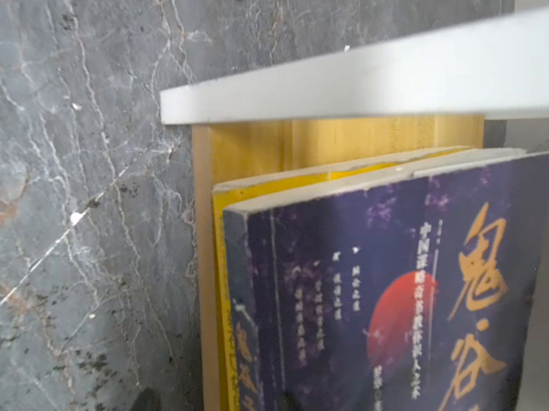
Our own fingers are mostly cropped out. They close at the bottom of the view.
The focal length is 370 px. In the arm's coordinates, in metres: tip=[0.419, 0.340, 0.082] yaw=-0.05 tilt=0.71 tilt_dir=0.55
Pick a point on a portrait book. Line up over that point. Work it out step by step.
Portrait book: at (428, 323)
Where the gripper would land: (128, 316)
Gap right in the picture ≈ 0.077 m
Gap up in the picture ≈ 0.007 m
Picture right, in the arm's axes = (cos(yaw), sin(yaw)) = (cos(-0.05), sin(-0.05)) = (0.999, -0.050)
Picture up, in the arm's axes = (-sin(yaw), cos(yaw)) = (0.050, 0.999)
Move = gap right × picture right + gap up × picture up = 0.077 × (0.999, -0.050) + 0.007 × (0.050, 0.999) = (0.077, 0.003) m
Goal = tip + move = (0.419, 0.340) + (0.077, 0.003) = (0.496, 0.343) m
Distance to move = √(0.077² + 0.003²) = 0.077 m
Lined up before the move (within 0.02 m)? 0.077 ≥ 0.02, so no
